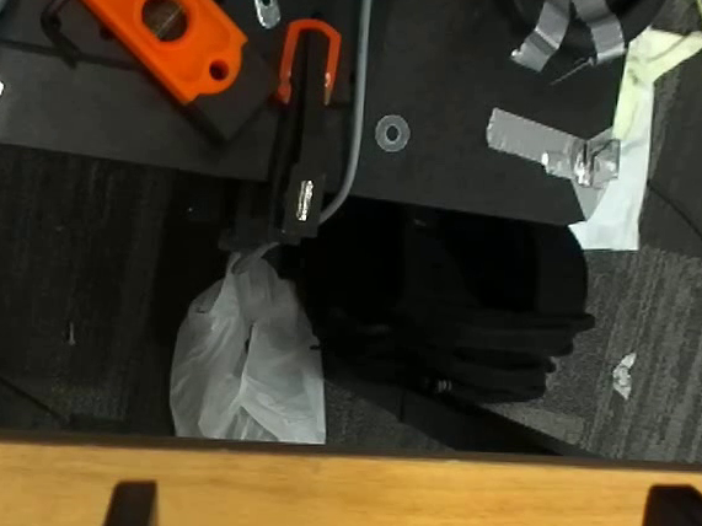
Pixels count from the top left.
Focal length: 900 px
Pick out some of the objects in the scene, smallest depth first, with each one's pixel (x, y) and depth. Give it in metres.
metal washer: [392, 134], 0.468 m
silver tape strip: [589, 165], 0.500 m
white plastic bag: [246, 361], 1.097 m

